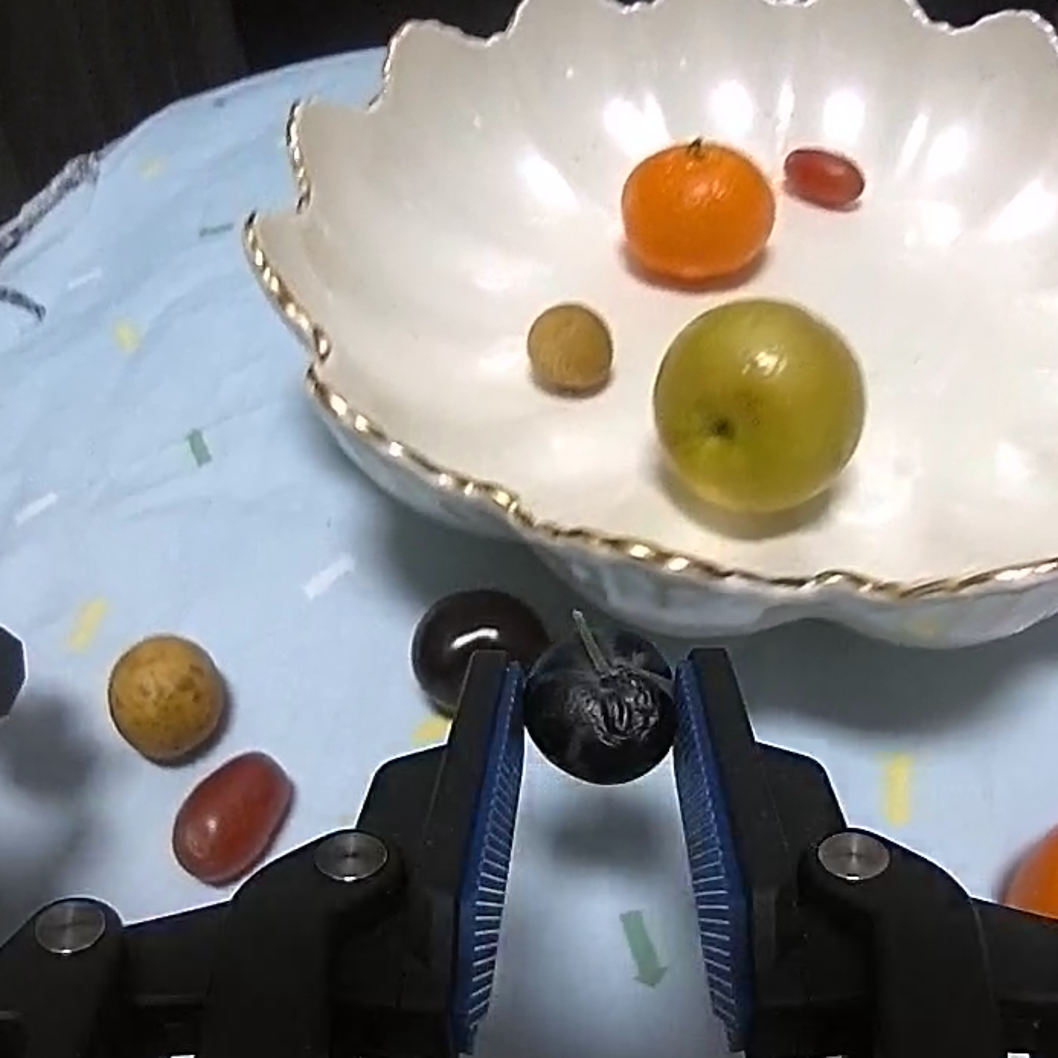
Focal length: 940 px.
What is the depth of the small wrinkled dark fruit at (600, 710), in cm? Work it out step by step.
Real span ≈ 2.0 cm
Edges: (569, 773), (637, 637)
Span in the image = sqrt((637 - 569)^2 + (773 - 637)^2) = 152 px
Distance from the camera = focal length * real span / span in the image = 940 * 2.0 / 152 = 12.4 cm
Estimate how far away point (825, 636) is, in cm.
20.0
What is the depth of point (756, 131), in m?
0.331
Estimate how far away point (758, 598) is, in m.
0.140
